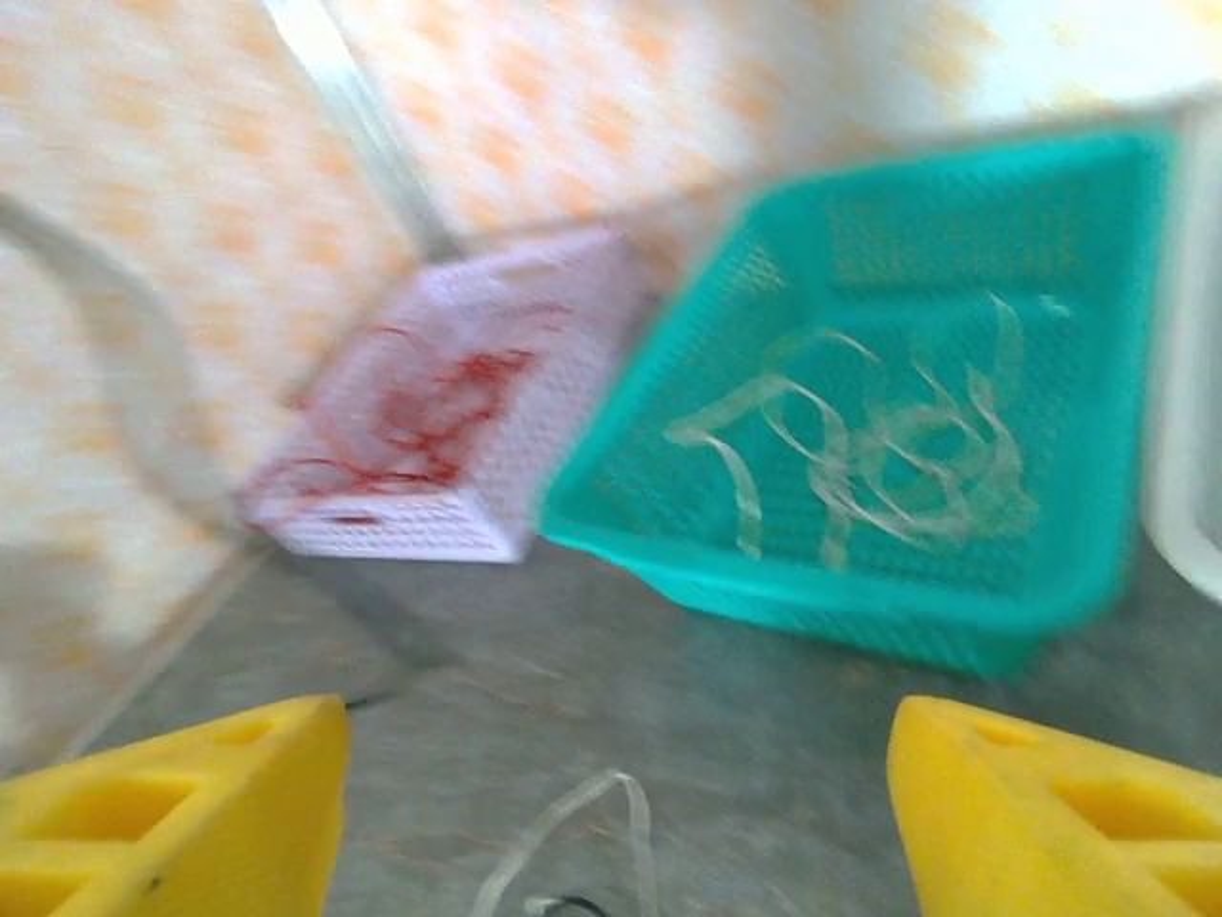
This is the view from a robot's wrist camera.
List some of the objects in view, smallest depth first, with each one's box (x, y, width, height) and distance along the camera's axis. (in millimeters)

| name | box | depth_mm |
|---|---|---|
| teal plastic basket | [542, 132, 630, 542] | 479 |
| white plastic container | [242, 227, 405, 335] | 692 |
| red string | [242, 304, 327, 225] | 707 |

